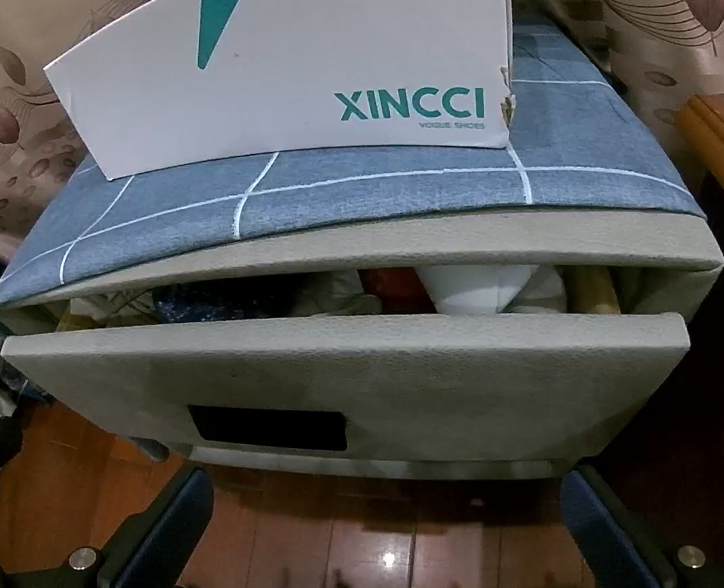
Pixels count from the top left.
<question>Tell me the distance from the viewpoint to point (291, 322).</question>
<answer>Maybe 18.0cm.</answer>
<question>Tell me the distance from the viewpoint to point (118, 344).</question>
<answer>Maybe 19.9cm.</answer>
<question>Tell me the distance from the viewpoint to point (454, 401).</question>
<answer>Maybe 19.3cm.</answer>
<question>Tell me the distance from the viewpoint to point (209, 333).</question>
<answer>Maybe 18.7cm.</answer>
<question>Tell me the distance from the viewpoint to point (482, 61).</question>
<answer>Maybe 15.8cm.</answer>
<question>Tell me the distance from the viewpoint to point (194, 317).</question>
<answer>Maybe 23.0cm.</answer>
